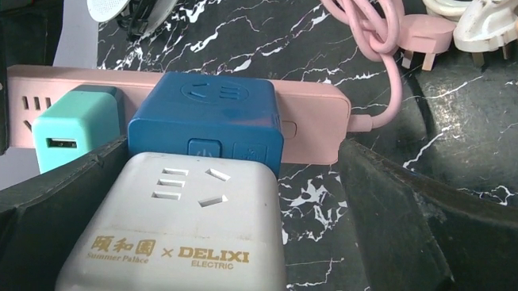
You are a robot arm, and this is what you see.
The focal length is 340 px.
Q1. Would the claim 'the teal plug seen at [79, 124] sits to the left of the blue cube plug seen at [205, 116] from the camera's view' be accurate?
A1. yes

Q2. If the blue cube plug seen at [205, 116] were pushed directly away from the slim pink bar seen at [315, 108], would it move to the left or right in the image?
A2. left

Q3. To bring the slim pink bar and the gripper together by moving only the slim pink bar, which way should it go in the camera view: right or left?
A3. left

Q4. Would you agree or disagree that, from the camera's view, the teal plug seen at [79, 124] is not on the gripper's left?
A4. disagree

